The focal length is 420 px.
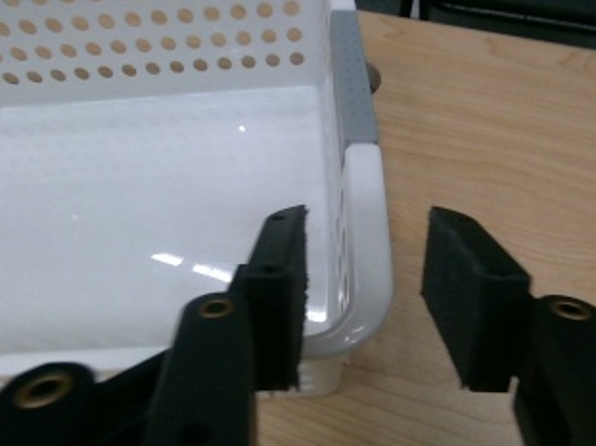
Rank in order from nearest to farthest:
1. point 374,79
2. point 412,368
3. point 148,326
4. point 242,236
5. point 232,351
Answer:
1. point 232,351
2. point 412,368
3. point 148,326
4. point 242,236
5. point 374,79

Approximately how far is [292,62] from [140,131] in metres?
0.102

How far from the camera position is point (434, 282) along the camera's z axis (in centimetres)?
9.4

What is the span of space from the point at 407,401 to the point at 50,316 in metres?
0.163

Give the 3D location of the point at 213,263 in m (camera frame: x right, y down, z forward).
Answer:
(-0.040, 0.020, 0.205)

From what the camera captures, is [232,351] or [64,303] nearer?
[232,351]

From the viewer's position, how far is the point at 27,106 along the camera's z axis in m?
0.286

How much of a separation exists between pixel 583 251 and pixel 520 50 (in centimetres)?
16.4

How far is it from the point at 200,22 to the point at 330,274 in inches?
6.36

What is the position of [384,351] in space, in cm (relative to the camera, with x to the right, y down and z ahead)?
(3.7, 5.4, 17.4)

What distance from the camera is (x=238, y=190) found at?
22.9cm

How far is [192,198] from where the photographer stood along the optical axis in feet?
0.752

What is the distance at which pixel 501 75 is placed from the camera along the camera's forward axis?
0.884ft

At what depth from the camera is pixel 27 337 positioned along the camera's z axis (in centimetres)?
19.3

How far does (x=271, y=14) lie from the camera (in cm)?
23.0

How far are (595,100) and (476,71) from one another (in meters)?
0.075

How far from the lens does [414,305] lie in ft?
0.604

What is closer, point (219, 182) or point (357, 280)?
point (357, 280)

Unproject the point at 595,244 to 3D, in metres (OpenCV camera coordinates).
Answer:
(0.145, 0.010, 0.193)

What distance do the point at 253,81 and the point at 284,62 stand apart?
0.081 ft

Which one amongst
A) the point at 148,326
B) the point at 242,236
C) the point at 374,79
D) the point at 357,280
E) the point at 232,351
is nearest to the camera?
the point at 232,351

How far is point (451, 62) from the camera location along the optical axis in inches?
11.09
